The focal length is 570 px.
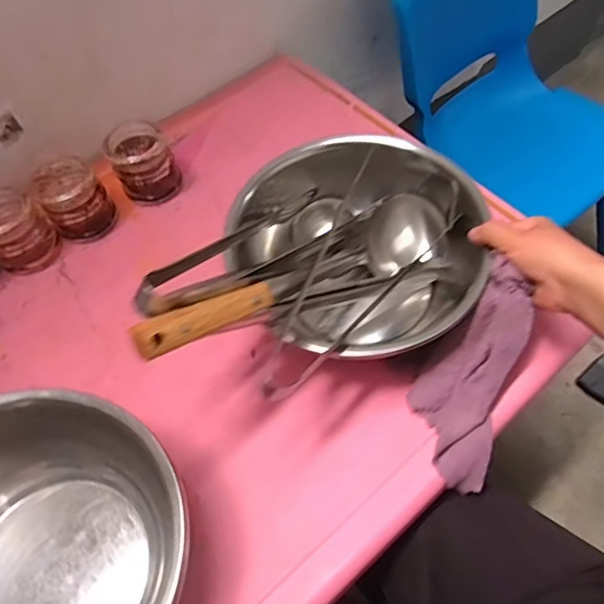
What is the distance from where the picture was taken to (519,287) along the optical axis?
483mm

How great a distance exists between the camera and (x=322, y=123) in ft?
2.427

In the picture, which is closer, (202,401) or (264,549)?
(264,549)

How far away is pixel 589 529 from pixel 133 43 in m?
1.000

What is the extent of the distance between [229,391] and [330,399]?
0.101 metres

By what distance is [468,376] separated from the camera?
513 mm

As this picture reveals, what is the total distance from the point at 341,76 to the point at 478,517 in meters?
0.695

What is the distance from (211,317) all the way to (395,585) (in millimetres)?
343

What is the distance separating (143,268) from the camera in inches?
25.70

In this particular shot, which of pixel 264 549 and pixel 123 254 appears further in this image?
pixel 123 254

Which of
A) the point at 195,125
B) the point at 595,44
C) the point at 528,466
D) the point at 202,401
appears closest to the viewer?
the point at 202,401

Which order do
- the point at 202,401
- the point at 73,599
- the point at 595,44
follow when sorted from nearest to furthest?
the point at 73,599 < the point at 202,401 < the point at 595,44

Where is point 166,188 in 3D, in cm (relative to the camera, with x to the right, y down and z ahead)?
(-16.0, -13.5, 72.2)

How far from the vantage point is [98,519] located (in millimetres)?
514

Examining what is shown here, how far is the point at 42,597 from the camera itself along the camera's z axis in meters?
0.488

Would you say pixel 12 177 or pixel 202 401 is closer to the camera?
pixel 202 401

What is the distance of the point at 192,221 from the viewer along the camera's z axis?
686mm

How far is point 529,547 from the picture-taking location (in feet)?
1.683

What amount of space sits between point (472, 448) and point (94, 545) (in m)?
0.345

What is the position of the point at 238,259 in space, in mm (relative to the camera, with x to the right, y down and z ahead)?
(-58, -39, 557)

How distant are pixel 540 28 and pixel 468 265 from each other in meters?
1.102

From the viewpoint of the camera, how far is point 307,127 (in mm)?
741

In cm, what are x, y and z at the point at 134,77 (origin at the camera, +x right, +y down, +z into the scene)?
(-19.5, -26.5, 72.0)
